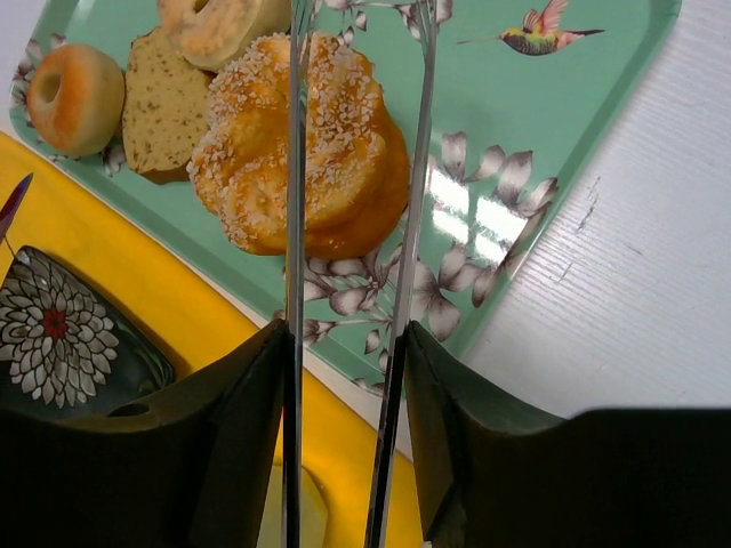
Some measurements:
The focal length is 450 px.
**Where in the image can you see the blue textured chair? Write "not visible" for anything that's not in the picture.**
not visible

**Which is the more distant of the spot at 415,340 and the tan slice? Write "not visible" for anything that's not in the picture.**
the tan slice

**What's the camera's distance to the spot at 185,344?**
33.4cm

